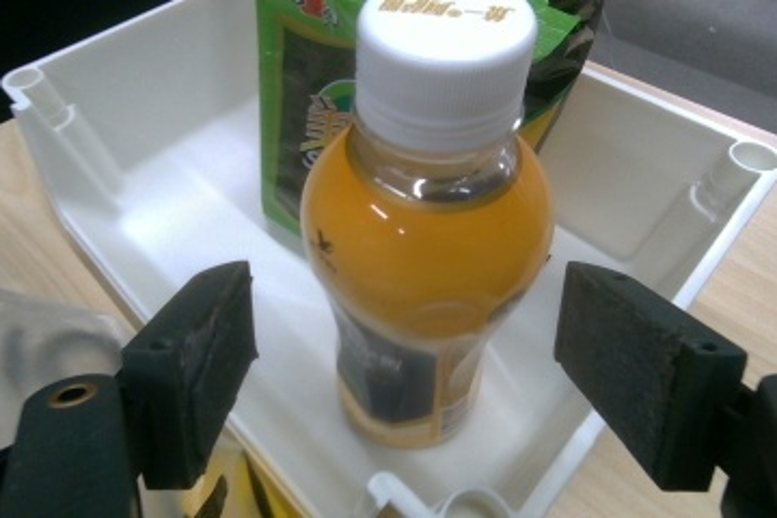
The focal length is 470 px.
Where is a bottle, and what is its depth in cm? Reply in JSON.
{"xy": [428, 221], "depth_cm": 9.0}
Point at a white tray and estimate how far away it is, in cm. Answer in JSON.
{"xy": [134, 104], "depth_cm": 27.7}
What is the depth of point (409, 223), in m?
0.091
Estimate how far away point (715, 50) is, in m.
1.365
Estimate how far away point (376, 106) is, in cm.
7.9
